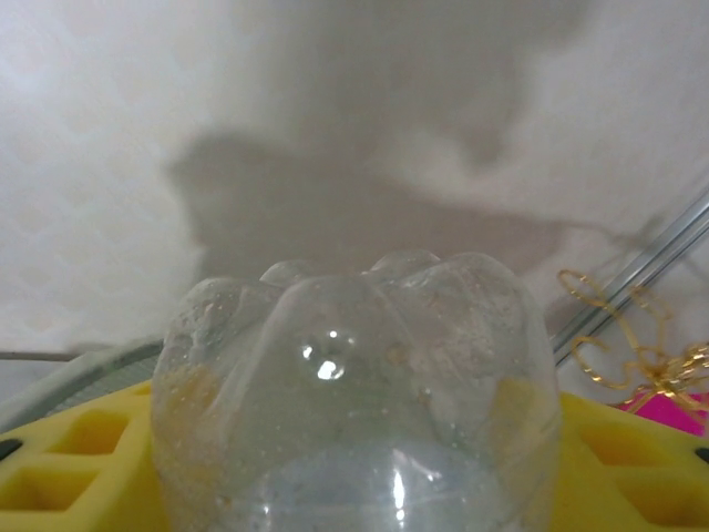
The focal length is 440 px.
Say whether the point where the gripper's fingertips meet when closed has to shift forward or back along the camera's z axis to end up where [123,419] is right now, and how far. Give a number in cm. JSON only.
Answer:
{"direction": "back", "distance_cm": 2.3}

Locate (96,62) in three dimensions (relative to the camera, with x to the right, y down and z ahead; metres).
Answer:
(-0.173, -0.137, 0.291)

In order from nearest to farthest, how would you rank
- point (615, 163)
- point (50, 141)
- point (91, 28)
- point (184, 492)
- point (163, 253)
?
point (184, 492) → point (91, 28) → point (50, 141) → point (163, 253) → point (615, 163)

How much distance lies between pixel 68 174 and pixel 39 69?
0.270 ft

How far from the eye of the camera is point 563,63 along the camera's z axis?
37.8 cm

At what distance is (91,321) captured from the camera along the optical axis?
18.19 inches

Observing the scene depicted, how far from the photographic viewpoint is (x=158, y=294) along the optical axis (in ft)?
1.499

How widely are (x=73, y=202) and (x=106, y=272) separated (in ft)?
0.279

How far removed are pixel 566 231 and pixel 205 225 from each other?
0.439 meters

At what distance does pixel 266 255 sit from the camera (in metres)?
0.455

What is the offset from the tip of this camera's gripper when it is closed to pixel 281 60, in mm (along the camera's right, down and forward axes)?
(-53, -180, 223)

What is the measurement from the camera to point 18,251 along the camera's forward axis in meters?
0.379

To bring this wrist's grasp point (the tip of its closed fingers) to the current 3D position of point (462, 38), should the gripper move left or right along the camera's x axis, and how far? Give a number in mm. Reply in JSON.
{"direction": "right", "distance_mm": 85}

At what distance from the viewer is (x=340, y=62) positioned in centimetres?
33.0

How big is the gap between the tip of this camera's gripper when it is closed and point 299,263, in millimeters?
383

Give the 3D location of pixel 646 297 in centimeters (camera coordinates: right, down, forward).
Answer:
(45.2, 5.1, 66.2)

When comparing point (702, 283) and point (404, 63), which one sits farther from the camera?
point (702, 283)

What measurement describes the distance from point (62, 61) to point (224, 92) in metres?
0.104

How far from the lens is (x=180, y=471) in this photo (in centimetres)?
5.9

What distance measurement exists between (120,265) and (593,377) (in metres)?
0.701

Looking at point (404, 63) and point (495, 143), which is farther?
point (495, 143)

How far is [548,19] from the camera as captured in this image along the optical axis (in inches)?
13.60

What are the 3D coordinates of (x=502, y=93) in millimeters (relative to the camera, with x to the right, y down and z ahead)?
(133, -152, 384)

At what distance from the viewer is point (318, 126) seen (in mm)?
365

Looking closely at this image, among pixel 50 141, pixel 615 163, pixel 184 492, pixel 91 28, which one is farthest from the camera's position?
pixel 615 163

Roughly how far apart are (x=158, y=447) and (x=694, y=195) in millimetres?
712

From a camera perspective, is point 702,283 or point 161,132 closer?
point 161,132
